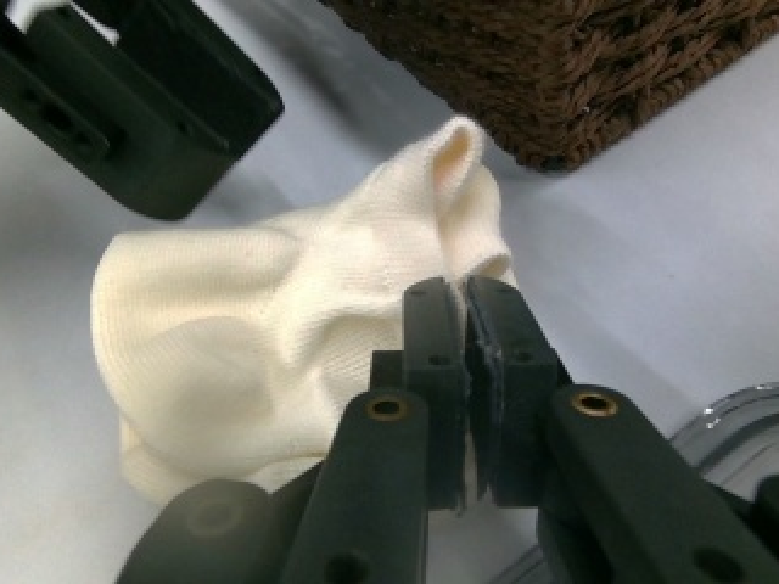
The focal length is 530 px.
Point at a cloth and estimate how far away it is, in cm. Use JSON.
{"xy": [249, 312], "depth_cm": 9.8}
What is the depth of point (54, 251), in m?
0.17
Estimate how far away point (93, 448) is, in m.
0.13
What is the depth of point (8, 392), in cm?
14.2
